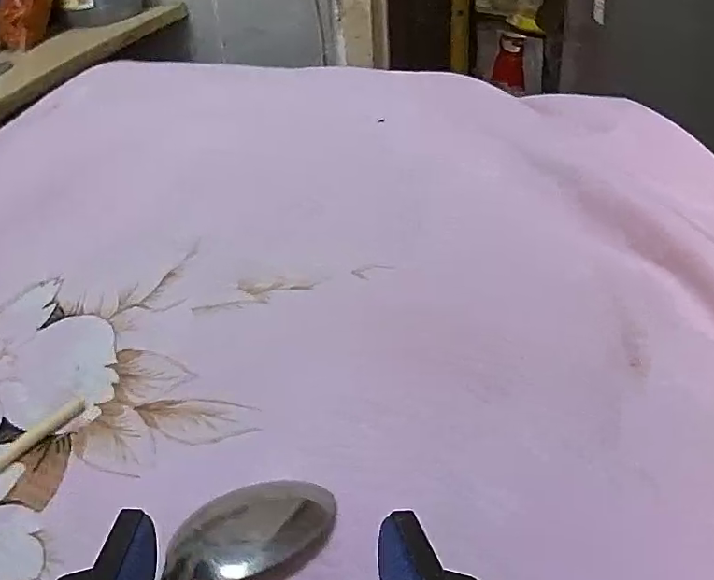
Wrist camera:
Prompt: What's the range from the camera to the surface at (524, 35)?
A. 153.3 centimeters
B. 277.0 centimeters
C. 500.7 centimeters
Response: A

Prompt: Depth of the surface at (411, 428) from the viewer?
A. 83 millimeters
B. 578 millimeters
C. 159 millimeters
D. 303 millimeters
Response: C

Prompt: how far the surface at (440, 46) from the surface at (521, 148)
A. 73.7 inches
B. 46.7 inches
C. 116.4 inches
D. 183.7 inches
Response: B

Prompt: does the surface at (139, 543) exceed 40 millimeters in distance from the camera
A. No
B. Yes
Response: B

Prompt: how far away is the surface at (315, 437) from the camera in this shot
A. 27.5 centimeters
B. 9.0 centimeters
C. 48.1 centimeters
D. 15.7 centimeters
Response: D

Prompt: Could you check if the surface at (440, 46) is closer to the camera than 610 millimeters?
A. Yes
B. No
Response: B

